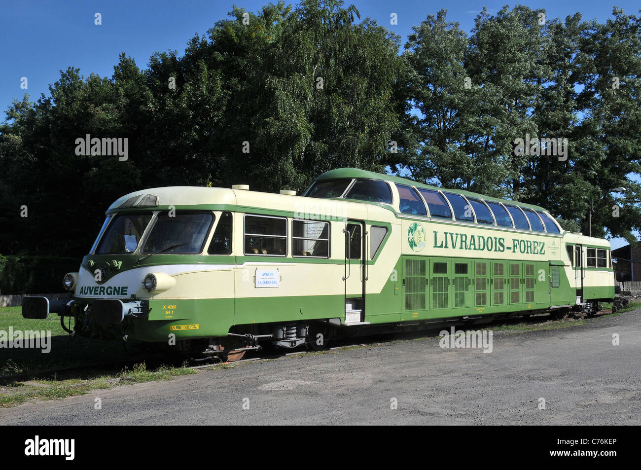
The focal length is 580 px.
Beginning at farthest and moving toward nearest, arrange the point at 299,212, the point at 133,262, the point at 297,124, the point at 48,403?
the point at 297,124, the point at 299,212, the point at 133,262, the point at 48,403

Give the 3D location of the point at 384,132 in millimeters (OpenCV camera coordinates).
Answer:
(3073, -4899, 27656)

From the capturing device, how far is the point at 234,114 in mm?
29234

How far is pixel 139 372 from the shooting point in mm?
9719

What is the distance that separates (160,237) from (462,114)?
26679mm

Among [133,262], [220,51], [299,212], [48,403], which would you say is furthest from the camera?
[220,51]

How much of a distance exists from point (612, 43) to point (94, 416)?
4607cm

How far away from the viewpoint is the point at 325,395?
26.2ft

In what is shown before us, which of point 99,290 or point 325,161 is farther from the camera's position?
point 325,161

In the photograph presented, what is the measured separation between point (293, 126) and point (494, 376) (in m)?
16.9

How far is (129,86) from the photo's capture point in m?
36.9

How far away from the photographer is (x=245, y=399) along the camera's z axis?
7.66 meters

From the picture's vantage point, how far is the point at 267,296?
11.0 m

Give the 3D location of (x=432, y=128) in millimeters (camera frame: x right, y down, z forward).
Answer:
(6708, -6369, 34625)

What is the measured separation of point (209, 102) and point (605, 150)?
26.2 meters

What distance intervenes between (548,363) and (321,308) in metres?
4.50

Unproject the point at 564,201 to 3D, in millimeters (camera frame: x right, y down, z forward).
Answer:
(15995, -2163, 37906)

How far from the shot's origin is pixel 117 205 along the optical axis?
10961 millimetres

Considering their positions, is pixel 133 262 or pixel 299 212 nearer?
pixel 133 262

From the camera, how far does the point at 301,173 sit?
2600cm

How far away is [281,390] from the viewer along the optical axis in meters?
8.39

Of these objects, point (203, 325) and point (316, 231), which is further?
point (316, 231)
